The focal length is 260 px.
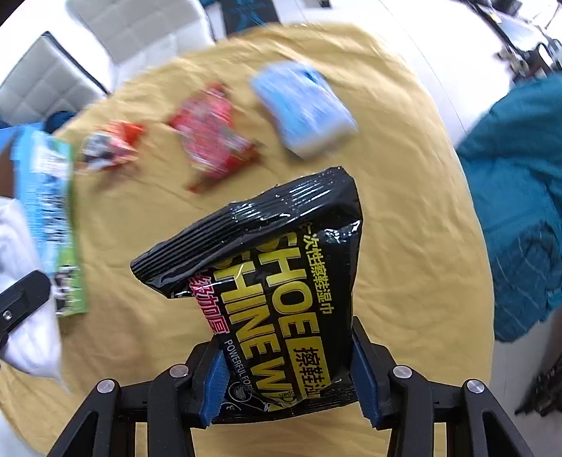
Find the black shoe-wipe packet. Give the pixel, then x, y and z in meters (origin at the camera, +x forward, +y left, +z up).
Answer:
(275,289), at (0.087, 0.002, -0.021)

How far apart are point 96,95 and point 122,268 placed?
0.87 meters

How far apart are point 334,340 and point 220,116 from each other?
24.1 centimetres

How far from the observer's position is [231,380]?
0.307 feet

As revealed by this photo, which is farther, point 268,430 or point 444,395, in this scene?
point 268,430

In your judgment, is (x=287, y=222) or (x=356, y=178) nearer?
(x=287, y=222)

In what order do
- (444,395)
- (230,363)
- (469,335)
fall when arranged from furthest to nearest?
1. (469,335)
2. (230,363)
3. (444,395)

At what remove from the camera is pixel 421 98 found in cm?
24.7

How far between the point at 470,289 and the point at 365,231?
14.0 centimetres

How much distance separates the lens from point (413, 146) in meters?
0.23

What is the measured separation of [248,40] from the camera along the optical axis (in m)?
0.29

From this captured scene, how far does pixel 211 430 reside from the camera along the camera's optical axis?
0.23 metres

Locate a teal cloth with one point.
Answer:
(542, 189)

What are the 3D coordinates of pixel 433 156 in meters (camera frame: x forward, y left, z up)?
(0.230, -0.158, 0.080)

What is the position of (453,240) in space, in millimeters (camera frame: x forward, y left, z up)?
(222, -176, -8)

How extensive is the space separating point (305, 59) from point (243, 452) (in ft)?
1.58

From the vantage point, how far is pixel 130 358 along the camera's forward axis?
0.812 ft

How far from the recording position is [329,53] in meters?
0.27

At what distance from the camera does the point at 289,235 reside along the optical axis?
86 millimetres
